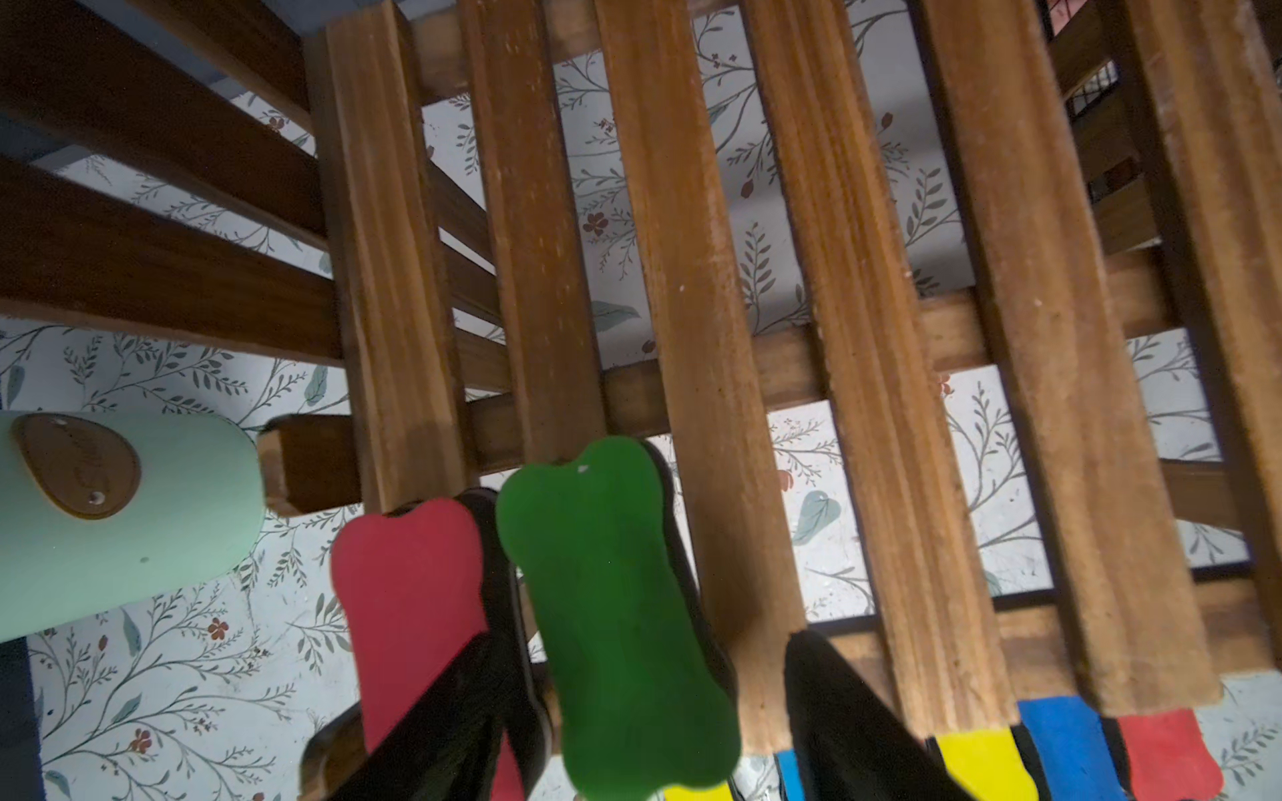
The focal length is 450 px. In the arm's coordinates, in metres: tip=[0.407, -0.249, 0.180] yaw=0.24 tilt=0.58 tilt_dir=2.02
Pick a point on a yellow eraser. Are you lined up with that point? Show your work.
Yellow eraser: at (981, 755)
Where the gripper would land: (641, 654)
Offset right in the picture ≈ 0.143 m
Offset up in the picture ≈ -0.097 m
Picture right, in the arm's axes = (cos(yaw), sin(yaw)) = (cos(0.24), sin(0.24)) = (0.971, 0.238)
Picture up, in the arm's axes = (-sin(yaw), cos(yaw)) = (-0.238, 0.971)
Move = offset right × picture right + offset up × picture up = 0.143 × (0.971, 0.238) + (-0.097) × (-0.238, 0.971) = (0.162, -0.060) m
Goal = tip + move = (0.407, -0.249) + (0.162, -0.060) = (0.569, -0.309) m
Distance to move = √(0.162² + (-0.060)²) = 0.173 m
Lined up (within 0.02 m)? 0.173 ≥ 0.02, so no
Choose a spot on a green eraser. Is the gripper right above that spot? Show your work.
Green eraser: at (585, 515)
Where the gripper would land: (641, 654)
Offset right in the picture ≈ -0.011 m
Offset up in the picture ≈ 0.027 m
Picture right, in the arm's axes = (cos(yaw), sin(yaw)) = (cos(0.24), sin(0.24)) = (0.971, 0.238)
Picture up, in the arm's axes = (-sin(yaw), cos(yaw)) = (-0.238, 0.971)
Move = offset right × picture right + offset up × picture up = -0.011 × (0.971, 0.238) + 0.027 × (-0.238, 0.971) = (-0.017, 0.024) m
Goal = tip + move = (0.407, -0.249) + (-0.017, 0.024) = (0.390, -0.225) m
Distance to move = √((-0.017)² + 0.024²) = 0.029 m
Lined up (within 0.02 m)? 0.029 ≥ 0.02, so no
